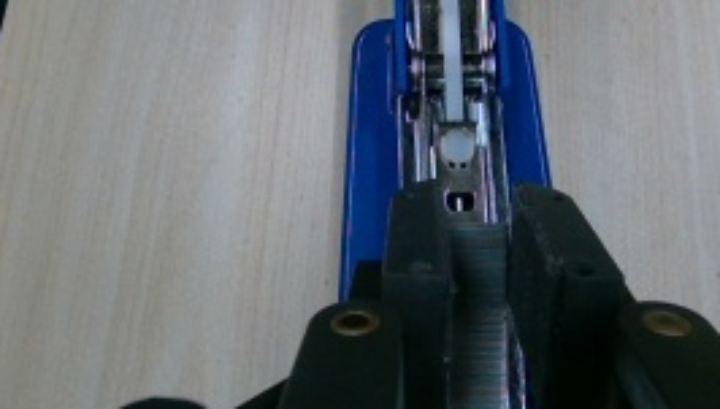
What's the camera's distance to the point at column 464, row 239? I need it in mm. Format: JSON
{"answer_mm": 98}
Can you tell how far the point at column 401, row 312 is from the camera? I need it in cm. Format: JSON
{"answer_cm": 7.5}
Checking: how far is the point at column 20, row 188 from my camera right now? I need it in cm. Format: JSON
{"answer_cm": 16.5}
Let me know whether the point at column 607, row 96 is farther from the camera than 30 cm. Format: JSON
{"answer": false}
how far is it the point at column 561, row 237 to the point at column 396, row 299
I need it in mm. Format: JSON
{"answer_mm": 25}
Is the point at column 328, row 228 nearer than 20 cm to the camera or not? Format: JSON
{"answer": true}
